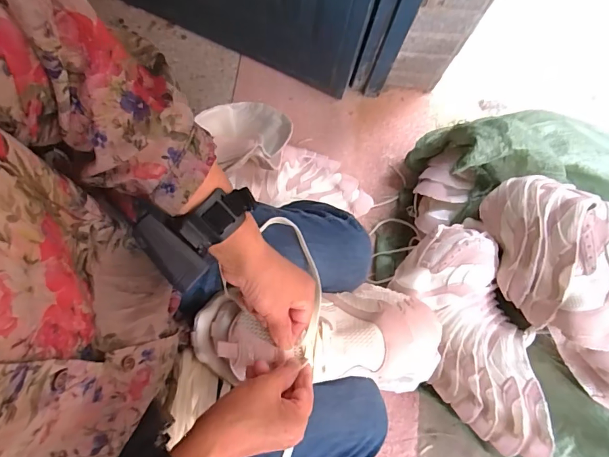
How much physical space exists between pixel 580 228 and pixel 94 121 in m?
0.682

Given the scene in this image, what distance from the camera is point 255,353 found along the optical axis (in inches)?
16.30

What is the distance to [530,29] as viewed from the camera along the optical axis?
5.126 ft

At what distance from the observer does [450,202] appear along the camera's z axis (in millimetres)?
858

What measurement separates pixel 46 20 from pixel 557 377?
2.717 feet

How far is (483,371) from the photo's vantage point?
0.687 m

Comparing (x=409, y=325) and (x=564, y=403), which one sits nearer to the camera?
(x=409, y=325)

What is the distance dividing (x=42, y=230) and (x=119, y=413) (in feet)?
0.537

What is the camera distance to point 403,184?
98.2 centimetres

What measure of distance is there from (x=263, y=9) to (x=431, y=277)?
63.7 cm

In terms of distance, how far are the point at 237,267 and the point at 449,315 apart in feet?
1.581

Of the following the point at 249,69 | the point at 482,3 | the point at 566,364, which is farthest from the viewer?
the point at 249,69

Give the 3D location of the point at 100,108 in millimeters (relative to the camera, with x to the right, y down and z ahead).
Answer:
(-139, -81, 272)

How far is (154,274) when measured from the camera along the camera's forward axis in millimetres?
396

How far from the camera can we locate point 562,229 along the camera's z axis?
66.9 centimetres

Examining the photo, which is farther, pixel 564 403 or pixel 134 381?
pixel 564 403

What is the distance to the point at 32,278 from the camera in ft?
0.723

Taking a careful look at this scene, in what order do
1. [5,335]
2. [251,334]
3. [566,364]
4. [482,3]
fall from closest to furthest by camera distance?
[5,335] → [251,334] → [566,364] → [482,3]

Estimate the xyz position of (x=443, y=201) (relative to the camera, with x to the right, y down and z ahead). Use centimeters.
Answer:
(28.3, -5.6, 86.7)

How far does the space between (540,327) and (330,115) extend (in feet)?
2.111

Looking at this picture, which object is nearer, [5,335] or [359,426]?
[5,335]

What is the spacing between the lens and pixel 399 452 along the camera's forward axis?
85.3 centimetres

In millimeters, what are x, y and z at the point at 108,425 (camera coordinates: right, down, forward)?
(-147, 148, 301)
